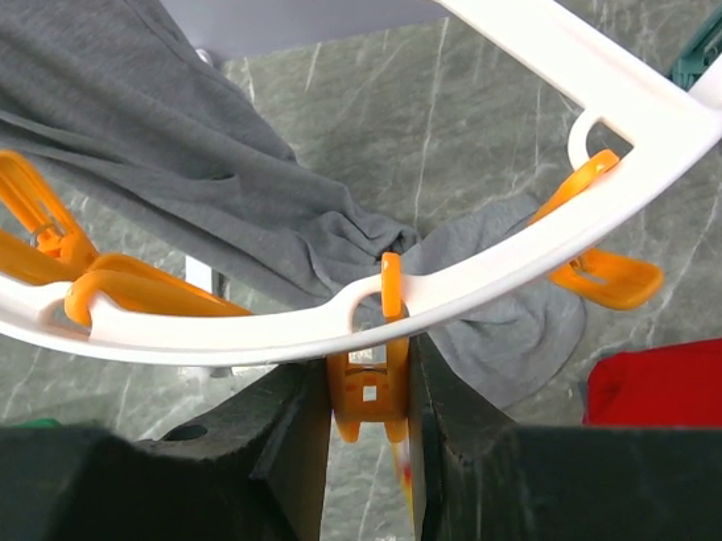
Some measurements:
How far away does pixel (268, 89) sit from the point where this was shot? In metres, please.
0.616 m
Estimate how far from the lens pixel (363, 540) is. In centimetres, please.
49.2 cm
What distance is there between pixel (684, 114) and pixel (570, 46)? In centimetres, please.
2.5 cm
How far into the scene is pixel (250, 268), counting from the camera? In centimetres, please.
40.7 cm
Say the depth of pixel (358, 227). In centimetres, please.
51.0 cm
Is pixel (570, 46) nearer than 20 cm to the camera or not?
yes
